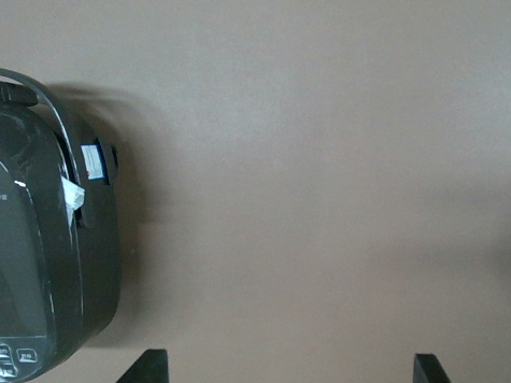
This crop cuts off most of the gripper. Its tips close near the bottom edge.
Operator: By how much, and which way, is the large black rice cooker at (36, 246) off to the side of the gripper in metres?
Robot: 0.309m to the left
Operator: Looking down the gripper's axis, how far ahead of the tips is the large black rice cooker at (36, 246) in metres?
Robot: approx. 0.304m
